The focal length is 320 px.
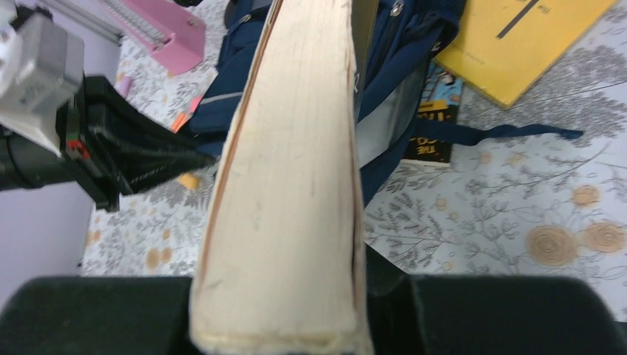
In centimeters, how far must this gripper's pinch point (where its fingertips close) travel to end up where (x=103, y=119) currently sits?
17.5

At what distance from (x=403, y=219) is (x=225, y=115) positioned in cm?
24.7

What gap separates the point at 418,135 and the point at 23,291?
364 millimetres

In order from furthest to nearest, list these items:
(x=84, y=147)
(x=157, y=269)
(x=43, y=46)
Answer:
(x=157, y=269) > (x=84, y=147) > (x=43, y=46)

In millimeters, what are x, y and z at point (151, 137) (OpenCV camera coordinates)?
(-141, -37, 270)

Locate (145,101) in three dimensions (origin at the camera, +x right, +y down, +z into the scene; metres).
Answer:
(-0.397, -0.184, 0.735)

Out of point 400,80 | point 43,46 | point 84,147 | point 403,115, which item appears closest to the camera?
point 43,46

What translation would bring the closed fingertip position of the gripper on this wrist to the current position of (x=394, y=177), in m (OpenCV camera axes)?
(0.097, -0.022, 0.246)

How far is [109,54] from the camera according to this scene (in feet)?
3.00

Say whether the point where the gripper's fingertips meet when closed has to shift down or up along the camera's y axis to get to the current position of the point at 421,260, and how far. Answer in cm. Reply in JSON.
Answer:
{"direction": "down", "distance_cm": 7.1}

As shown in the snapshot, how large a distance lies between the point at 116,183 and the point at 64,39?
12.1 centimetres

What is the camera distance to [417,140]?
0.37m

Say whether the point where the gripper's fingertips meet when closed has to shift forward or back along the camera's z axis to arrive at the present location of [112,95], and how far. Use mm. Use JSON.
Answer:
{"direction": "forward", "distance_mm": 91}

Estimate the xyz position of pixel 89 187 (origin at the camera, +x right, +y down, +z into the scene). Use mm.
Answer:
(-178, 5, 247)

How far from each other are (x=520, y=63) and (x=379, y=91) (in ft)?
0.53

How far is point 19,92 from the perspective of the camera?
0.17m

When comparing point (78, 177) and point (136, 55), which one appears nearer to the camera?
point (78, 177)

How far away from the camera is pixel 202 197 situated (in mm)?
564

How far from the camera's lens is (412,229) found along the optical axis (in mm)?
372

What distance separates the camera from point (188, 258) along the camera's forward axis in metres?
0.55

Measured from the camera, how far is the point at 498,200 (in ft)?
1.09

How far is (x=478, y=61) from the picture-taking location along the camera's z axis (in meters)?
0.35

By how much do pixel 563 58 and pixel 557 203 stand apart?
6.07 inches

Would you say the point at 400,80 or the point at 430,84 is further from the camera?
the point at 430,84

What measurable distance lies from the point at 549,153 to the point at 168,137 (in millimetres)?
370

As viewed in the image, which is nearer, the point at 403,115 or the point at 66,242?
the point at 403,115

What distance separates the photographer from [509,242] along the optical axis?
320 mm
